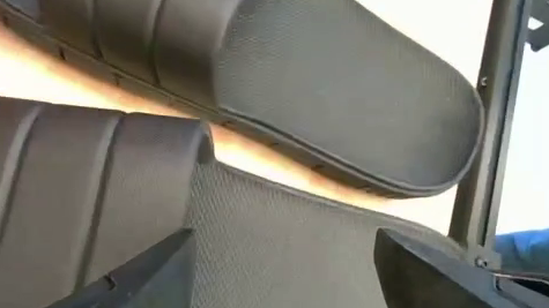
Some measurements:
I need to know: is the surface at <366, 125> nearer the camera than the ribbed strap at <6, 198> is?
no
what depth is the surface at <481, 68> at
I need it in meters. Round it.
0.29 metres
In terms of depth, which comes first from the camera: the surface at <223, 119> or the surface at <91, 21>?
the surface at <91, 21>
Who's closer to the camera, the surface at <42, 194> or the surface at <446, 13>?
the surface at <42, 194>
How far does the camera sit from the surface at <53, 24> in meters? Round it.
0.16 metres
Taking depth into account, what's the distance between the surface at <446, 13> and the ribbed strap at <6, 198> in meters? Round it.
0.30 metres
